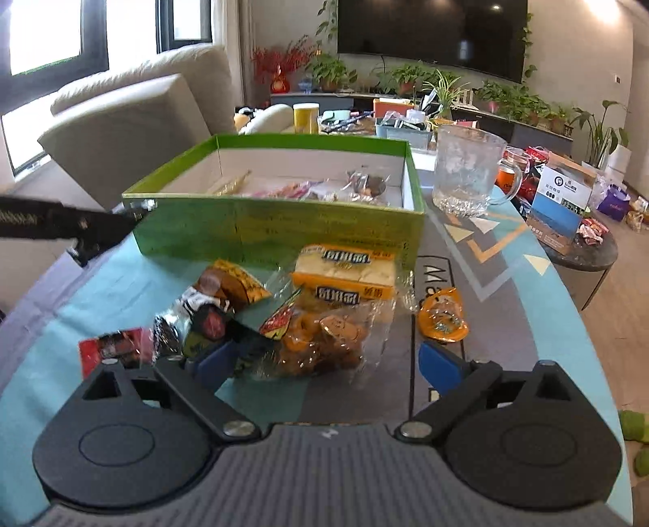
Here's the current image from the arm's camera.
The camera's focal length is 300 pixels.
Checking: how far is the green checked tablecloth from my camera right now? This photo doesn't show any green checked tablecloth.
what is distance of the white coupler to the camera I don't see any white coupler in this image.
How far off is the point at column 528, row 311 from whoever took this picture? Roughly 214 mm.
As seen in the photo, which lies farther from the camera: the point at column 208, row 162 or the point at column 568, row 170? The more distant is the point at column 568, row 170.
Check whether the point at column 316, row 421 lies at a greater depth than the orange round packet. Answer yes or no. No.
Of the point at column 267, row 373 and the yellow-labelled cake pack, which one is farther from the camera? The yellow-labelled cake pack is further.
